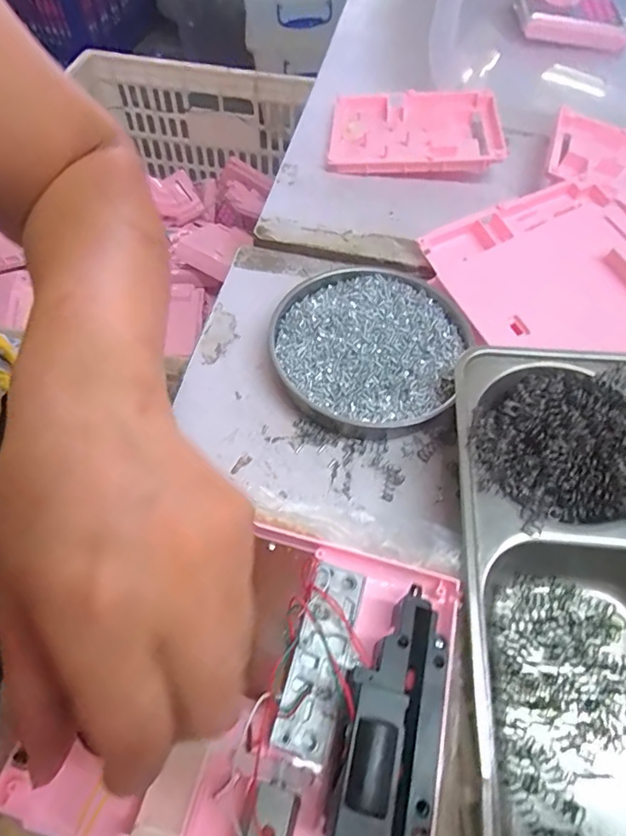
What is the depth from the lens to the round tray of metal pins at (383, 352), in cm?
34.7
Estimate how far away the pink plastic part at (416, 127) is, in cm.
48.4
